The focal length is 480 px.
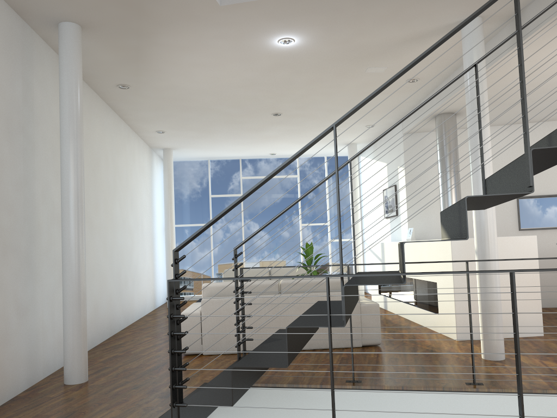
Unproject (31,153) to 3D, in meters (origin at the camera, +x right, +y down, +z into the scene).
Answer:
(-1.66, -0.46, 3.25)

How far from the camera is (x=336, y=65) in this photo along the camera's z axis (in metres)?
4.22

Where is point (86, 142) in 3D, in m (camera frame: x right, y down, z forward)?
(-1.74, -0.72, 4.37)

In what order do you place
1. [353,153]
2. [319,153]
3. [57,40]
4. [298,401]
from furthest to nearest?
[319,153], [353,153], [57,40], [298,401]

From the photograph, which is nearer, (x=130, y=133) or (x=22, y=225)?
(x=22, y=225)

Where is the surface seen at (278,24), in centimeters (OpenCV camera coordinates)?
(0, -139, 342)

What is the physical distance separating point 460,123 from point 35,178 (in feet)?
15.0

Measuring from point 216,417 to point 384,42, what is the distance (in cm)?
300

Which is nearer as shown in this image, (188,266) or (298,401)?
(298,401)

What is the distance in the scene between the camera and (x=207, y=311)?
3834 millimetres

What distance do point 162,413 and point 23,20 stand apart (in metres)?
2.66

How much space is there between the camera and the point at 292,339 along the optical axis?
83.5 inches

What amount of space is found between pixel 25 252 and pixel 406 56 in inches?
130

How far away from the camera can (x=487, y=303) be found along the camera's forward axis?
332cm

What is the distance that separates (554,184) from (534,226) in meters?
0.54

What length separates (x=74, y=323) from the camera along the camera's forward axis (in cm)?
314

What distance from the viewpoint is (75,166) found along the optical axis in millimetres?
3208

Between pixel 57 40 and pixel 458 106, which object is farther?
pixel 458 106

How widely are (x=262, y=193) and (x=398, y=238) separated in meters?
2.85

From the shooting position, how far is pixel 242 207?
837 centimetres

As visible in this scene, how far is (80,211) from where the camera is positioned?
321 cm

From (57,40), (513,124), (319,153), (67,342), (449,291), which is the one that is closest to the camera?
(67,342)

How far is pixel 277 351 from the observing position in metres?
2.31
